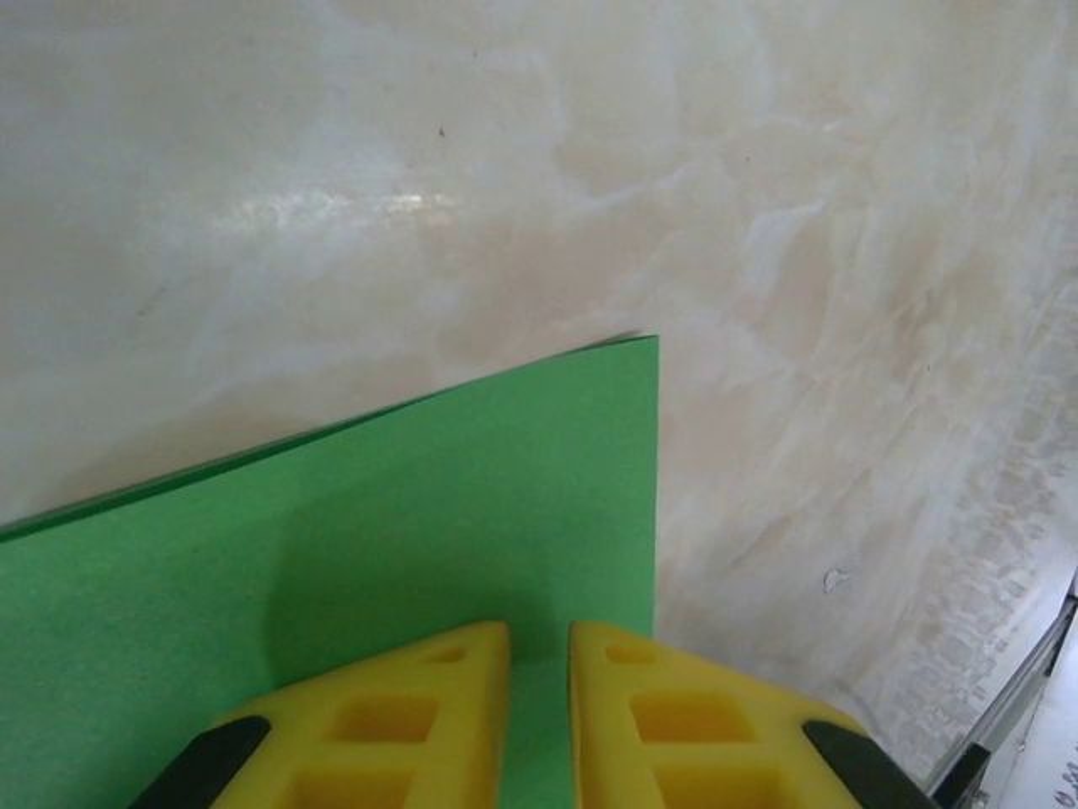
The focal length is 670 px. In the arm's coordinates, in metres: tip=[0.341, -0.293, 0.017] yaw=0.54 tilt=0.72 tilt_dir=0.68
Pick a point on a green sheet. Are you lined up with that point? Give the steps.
Green sheet: pixel (162, 602)
Spot straight below the gripper: (523, 644)
Gap right in the image ≈ -0.043 m
Gap up in the image ≈ 0.027 m
Image right, in the arm's axes = (cos(yaw), sin(yaw)) = (cos(0.54), sin(0.54)) = (0.858, 0.514)
Image up, in the arm's axes = (-sin(yaw), cos(yaw)) = (-0.514, 0.858)
Move = gap right * image right + gap up * image up = -0.043 * (0.858, 0.514) + 0.027 * (-0.514, 0.858) = (-0.051, 0.001) m
Target = tip + move = (0.341, -0.293) + (-0.051, 0.001) = (0.290, -0.292) m
Distance to move = sqrt((-0.051)^2 + 0.001^2) = 0.051 m
Lined up (within 0.02 m)? 0.051 >= 0.02, so no
